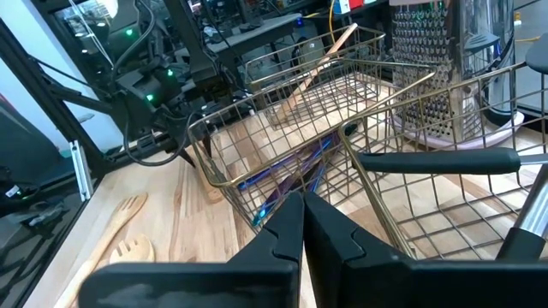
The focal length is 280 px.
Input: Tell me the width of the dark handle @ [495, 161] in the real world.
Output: 1.7 cm
